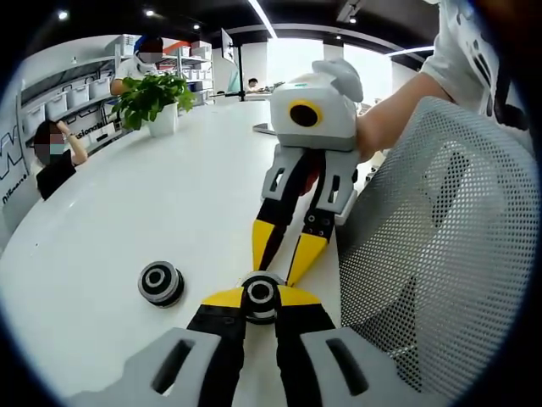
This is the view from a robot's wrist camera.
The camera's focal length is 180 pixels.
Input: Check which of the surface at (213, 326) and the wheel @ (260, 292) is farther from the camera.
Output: The wheel @ (260, 292).
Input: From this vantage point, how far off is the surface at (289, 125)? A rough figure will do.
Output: 141 millimeters.
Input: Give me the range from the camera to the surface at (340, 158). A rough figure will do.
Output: 147 millimeters.
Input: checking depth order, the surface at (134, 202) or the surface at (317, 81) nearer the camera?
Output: The surface at (317, 81).
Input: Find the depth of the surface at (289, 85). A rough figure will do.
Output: 117 millimeters.
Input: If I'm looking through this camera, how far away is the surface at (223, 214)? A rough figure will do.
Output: 222 millimeters.
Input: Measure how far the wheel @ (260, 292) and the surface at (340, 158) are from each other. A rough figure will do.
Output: 131 millimeters.
